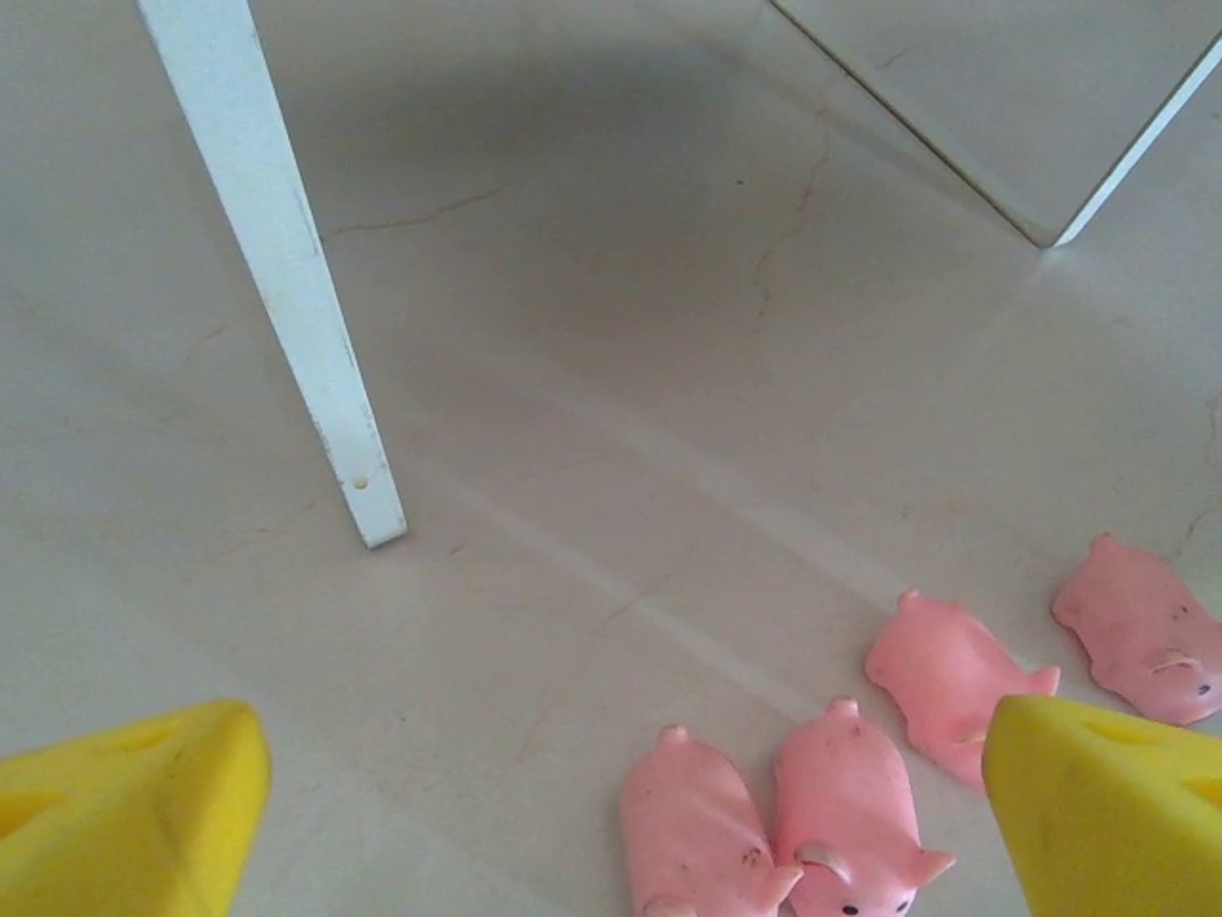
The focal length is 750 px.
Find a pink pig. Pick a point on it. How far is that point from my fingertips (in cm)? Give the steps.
Where the fingertips would meet: at (624, 737), depth ≈ 9.4 cm
Pink pig: at (948, 673), depth ≈ 17.6 cm
Forward = object depth − fingertip depth = 17.6 − 9.4 = 8.2 cm
Right of the fingertips ≈ 7.8 cm
Down from the fingertips ≈ 1.6 cm
Straight-line distance = √(forward² + right² + down²) = √(8.2² + 7.8² + 1.6²) = 11.4 cm
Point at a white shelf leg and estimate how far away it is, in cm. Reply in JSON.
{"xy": [205, 42], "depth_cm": 8.9}
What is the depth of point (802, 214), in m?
0.30
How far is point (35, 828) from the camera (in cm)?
6.3
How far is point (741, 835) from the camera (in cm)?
15.3
